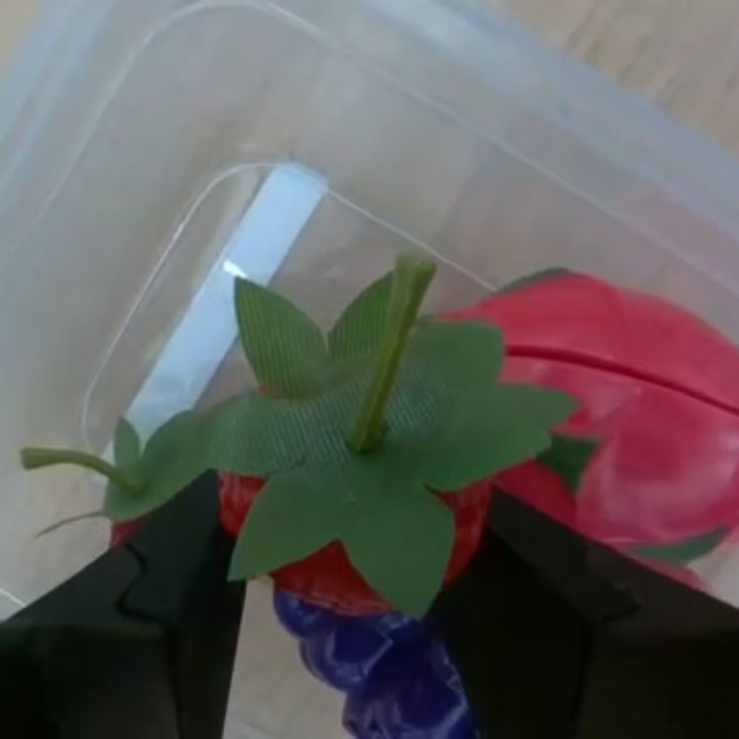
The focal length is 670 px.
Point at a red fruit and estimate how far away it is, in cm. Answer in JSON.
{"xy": [698, 469], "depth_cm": 9.7}
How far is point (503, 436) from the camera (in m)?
0.075
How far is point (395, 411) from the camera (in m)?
0.078
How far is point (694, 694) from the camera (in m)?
0.046
